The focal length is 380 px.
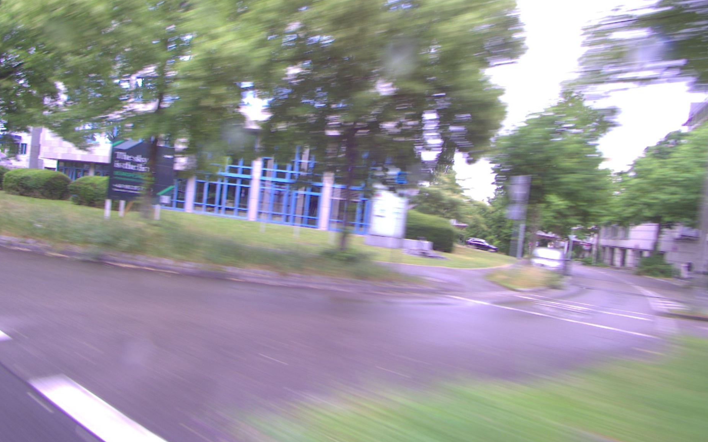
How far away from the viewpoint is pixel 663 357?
5737 millimetres

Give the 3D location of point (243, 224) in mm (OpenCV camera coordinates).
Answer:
(-7029, 250, 24081)

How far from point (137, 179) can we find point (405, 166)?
47.8 feet

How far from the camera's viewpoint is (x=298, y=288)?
913 cm

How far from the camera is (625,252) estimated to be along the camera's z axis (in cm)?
5795

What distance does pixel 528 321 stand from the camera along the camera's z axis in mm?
8461

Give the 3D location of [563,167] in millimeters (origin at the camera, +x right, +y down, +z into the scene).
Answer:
(8790, -2170, 16022)

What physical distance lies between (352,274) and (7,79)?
1351 centimetres

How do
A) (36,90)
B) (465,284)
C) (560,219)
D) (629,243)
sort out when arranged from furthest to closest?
(629,243)
(560,219)
(36,90)
(465,284)

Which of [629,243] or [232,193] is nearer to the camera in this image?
[232,193]

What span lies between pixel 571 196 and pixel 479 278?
506 cm

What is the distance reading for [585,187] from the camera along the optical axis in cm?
1539

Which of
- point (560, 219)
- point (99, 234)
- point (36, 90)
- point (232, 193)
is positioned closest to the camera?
point (99, 234)

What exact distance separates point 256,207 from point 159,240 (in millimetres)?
19902

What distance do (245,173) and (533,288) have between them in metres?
22.7

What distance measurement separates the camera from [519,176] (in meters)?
17.9

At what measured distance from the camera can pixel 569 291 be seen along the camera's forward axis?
1553 cm

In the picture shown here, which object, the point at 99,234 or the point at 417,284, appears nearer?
the point at 99,234

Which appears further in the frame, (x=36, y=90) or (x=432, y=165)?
(x=36, y=90)

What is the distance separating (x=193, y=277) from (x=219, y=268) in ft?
2.00

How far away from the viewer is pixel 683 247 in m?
38.9

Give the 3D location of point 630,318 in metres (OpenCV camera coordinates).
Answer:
(7.83, 2.65, 10.73)

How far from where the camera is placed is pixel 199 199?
31316 millimetres
